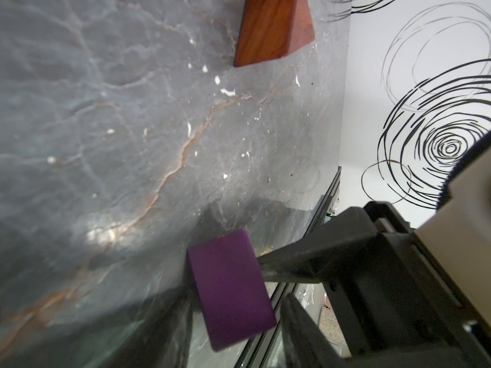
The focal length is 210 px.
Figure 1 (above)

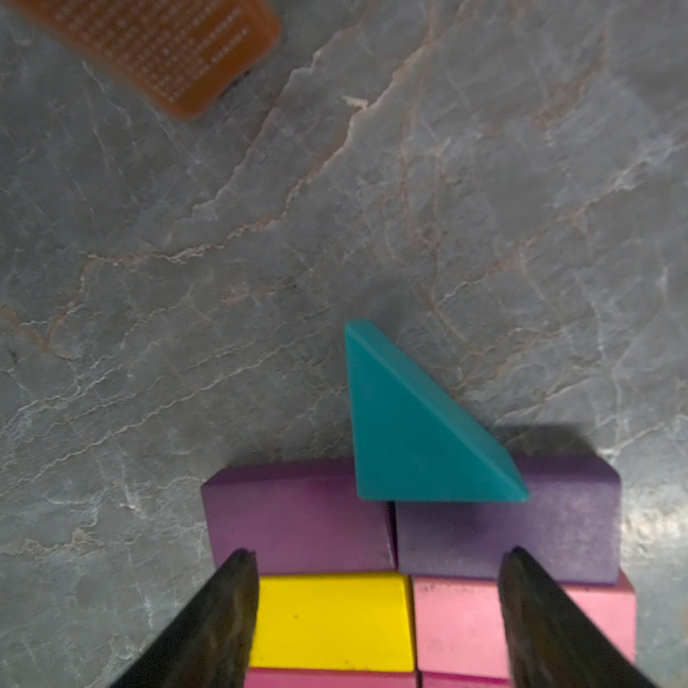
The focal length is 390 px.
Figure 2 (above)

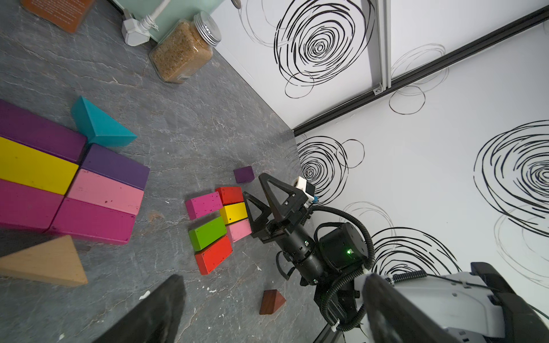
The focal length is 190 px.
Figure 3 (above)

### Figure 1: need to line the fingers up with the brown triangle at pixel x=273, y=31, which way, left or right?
right

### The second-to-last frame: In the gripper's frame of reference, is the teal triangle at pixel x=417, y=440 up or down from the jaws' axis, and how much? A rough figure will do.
up 1 in

